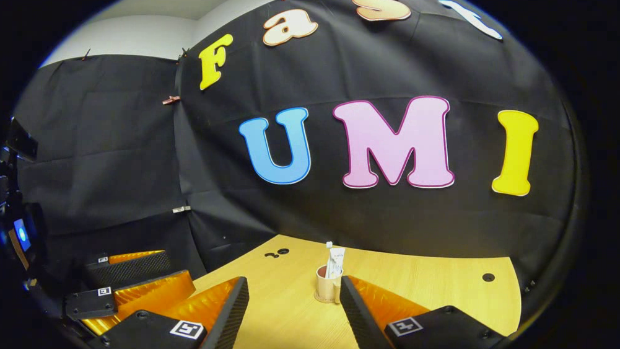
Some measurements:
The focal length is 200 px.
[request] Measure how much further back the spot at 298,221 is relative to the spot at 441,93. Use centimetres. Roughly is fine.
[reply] About 42 cm
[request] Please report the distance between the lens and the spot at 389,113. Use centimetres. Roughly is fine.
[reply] About 56 cm
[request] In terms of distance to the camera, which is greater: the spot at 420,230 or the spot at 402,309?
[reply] The spot at 420,230
